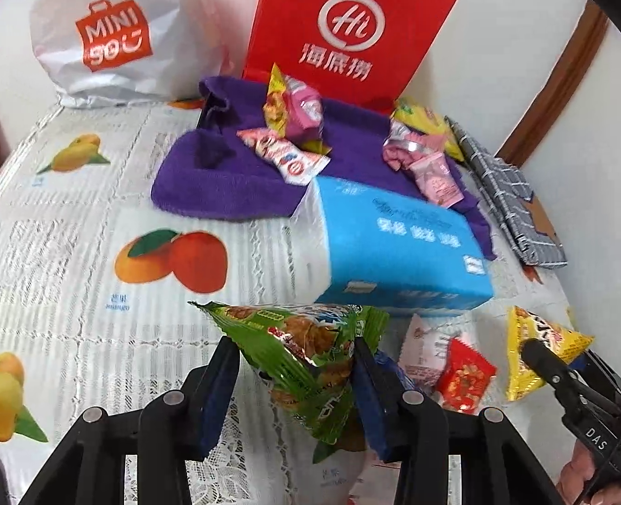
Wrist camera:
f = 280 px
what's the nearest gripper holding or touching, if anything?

a green snack packet

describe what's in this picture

Black gripper jaws are at a green snack packet over a fruit-print tablecloth, with a blue box, a purple towel, small colorful packets, a red bag and a white plastic bag around, and another gripper at a yellow packet on the right.

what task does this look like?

picking up and sorting snack packets

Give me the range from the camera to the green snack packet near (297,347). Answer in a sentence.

In camera coordinates, the green snack packet near (297,347) has a depth of 9.2 cm.

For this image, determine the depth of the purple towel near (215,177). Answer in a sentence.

In camera coordinates, the purple towel near (215,177) has a depth of 18.8 cm.

